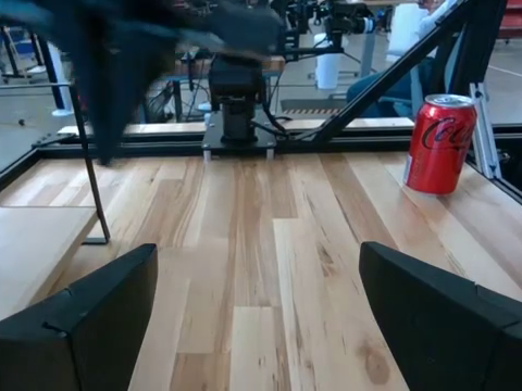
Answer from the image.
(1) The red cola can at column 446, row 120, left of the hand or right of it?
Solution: right
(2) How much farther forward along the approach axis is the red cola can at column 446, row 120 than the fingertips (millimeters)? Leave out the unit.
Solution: 332
